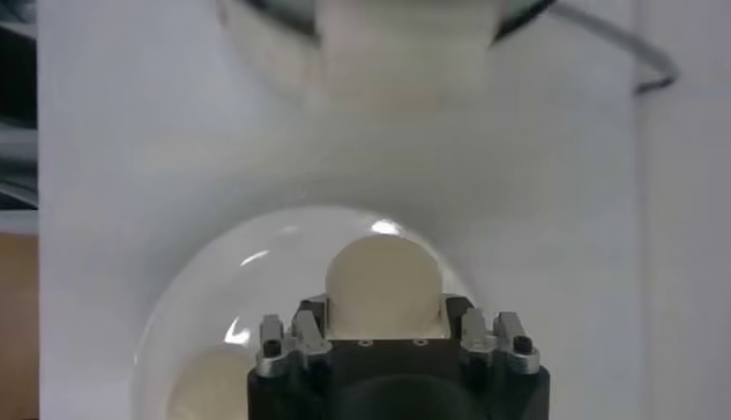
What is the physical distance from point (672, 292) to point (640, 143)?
167 millimetres

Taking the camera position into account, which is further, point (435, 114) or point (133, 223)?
point (435, 114)

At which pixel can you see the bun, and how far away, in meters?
(381, 282), 0.213 meters

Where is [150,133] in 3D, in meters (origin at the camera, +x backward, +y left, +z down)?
(-0.342, 0.193, -0.069)

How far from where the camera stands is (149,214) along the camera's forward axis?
0.34 meters

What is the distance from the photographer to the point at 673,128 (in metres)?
0.42

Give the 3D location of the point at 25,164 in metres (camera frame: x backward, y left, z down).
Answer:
(-0.812, 0.729, -0.098)

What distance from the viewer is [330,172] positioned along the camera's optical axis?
0.36 metres

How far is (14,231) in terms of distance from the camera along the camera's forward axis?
31.61 inches

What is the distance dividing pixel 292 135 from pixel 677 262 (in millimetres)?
435

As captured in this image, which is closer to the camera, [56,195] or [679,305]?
[56,195]

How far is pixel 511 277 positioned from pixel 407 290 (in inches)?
8.52

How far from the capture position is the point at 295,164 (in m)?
0.36

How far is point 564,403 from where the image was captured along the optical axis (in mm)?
390

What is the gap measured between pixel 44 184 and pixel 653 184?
59.9 centimetres

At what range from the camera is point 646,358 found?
15.93 inches

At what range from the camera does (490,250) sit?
383 mm
